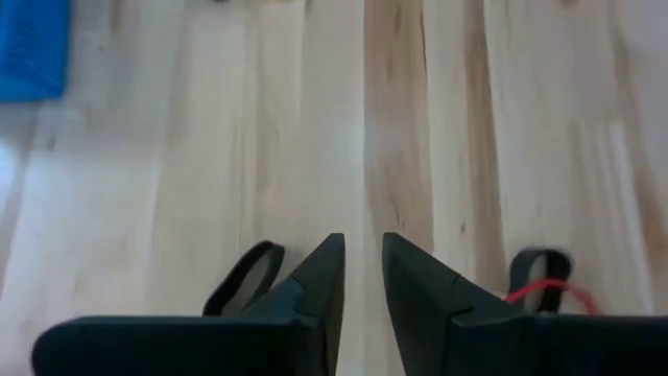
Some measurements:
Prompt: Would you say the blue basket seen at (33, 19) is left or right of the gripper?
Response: Left, as far as I can tell.

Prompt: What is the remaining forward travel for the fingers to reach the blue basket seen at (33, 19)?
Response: Approx. 0.130 meters.

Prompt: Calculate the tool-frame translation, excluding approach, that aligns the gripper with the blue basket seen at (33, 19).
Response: It's 0.195 meters left and 0.084 meters up.

